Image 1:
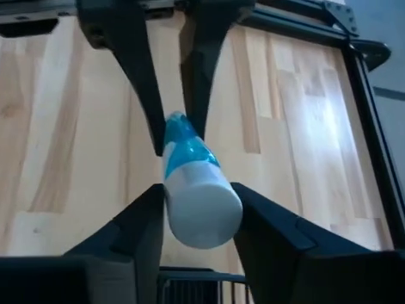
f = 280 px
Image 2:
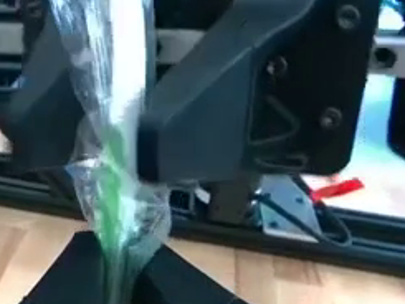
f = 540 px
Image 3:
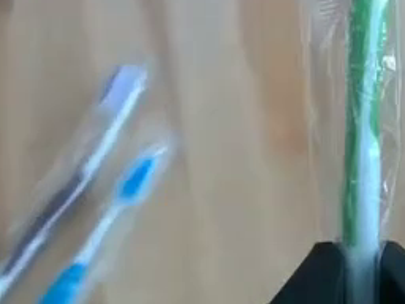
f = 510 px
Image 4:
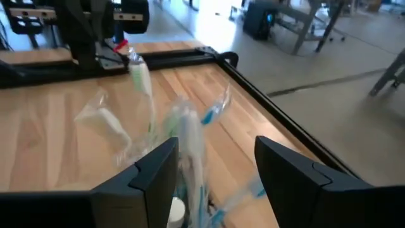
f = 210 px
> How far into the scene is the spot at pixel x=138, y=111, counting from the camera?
43 centimetres.
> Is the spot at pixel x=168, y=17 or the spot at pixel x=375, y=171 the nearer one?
The spot at pixel x=375, y=171.
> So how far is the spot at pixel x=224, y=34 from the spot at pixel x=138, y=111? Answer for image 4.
301 centimetres.
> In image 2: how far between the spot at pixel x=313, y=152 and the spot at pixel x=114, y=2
8 centimetres.
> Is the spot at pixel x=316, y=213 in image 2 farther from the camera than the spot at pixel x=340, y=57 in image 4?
No.
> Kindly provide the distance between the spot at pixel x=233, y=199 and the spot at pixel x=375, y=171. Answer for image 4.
175 centimetres.
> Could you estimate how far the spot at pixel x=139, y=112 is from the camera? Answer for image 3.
30 centimetres.
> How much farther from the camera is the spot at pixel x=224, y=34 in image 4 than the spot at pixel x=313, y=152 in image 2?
300 centimetres.
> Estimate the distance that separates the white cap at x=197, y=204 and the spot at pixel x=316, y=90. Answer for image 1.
40 centimetres.
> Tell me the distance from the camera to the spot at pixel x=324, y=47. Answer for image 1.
47 centimetres.
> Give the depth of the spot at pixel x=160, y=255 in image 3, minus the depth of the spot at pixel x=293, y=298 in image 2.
-20 centimetres.
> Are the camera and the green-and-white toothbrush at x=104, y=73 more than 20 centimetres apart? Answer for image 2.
No.
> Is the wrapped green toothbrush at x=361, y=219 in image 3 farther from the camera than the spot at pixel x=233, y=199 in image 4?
No.
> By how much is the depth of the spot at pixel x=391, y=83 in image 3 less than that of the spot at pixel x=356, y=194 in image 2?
29 centimetres.
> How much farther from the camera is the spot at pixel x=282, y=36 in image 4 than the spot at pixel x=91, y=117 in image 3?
293 centimetres.
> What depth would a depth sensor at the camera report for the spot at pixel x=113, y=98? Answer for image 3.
30 centimetres.
